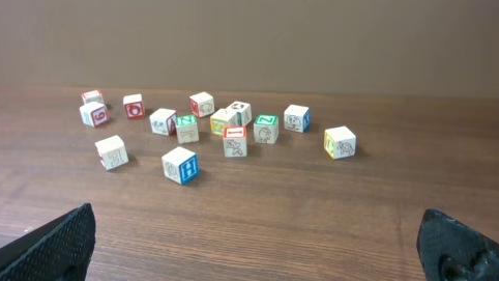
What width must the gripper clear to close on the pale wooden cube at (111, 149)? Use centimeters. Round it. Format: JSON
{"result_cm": 3}
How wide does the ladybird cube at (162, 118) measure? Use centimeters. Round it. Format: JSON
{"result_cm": 4}
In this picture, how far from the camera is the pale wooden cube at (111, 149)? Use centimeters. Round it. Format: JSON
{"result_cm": 44}
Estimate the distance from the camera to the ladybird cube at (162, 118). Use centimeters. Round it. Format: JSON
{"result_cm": 51}
